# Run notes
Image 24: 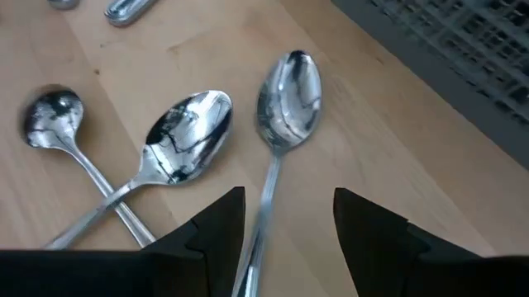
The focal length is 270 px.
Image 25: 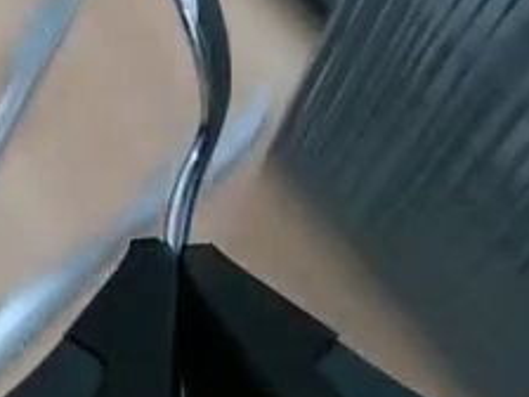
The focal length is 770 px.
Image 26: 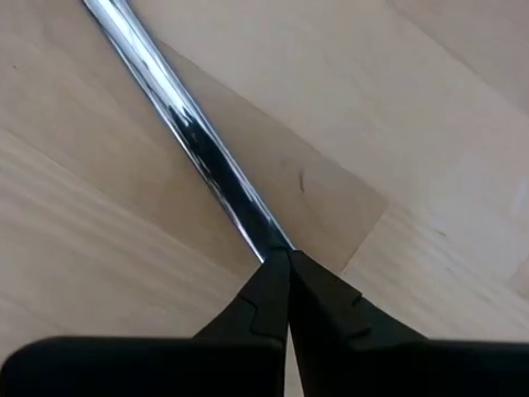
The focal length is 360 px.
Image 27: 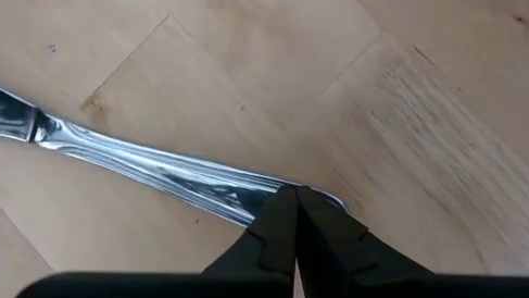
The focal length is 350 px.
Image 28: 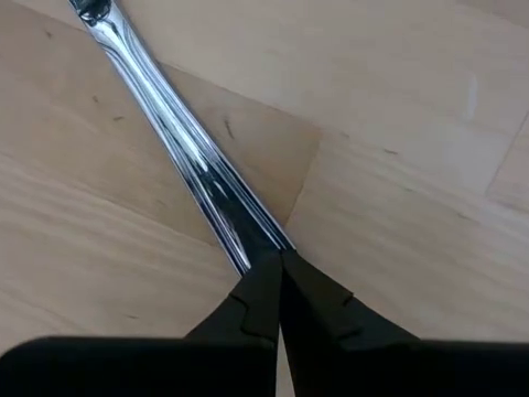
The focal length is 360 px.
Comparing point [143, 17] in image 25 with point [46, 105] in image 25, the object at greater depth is point [143, 17] in image 25.
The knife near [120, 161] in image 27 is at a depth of 11.6 cm.
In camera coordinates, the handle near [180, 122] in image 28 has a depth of 10.1 cm.
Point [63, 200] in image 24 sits 14.5 cm from the camera.
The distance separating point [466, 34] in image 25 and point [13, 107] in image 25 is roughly 20.6 cm.
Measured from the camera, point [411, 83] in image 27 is 10.8 cm away.
